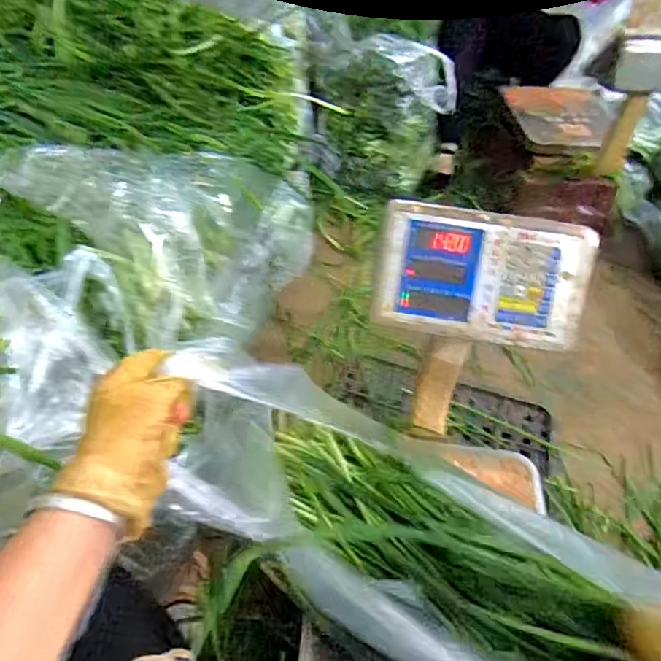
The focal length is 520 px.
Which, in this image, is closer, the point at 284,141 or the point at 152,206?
the point at 152,206

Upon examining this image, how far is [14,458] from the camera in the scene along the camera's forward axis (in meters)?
0.378

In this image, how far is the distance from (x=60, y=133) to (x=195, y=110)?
0.237m

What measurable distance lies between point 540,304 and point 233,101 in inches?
20.49

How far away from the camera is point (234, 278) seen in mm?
711

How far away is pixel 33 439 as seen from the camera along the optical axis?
39.7cm

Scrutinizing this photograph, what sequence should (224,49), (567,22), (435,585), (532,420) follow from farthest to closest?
1. (567,22)
2. (532,420)
3. (224,49)
4. (435,585)

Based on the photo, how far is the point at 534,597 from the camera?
478 mm

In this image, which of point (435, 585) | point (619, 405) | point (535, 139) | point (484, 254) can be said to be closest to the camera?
point (435, 585)

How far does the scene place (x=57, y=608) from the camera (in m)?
0.267

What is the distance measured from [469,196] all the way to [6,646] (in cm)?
157.7

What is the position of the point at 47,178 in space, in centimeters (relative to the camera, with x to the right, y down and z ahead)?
(-28.0, -15.0, 51.3)

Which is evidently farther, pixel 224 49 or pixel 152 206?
pixel 224 49

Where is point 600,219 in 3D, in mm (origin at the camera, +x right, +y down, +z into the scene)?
(735, -301, 1418)

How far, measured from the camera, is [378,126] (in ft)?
4.456

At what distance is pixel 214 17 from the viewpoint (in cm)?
79.6

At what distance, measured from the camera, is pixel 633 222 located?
1.372 m

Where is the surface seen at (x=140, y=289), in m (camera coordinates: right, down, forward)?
(-0.190, -0.041, 0.521)

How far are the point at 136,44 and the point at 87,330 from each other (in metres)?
0.534

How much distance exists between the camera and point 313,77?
1.373 meters

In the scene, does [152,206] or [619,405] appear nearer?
[152,206]

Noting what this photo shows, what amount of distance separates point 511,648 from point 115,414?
1.340ft

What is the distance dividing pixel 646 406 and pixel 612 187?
61.0 centimetres
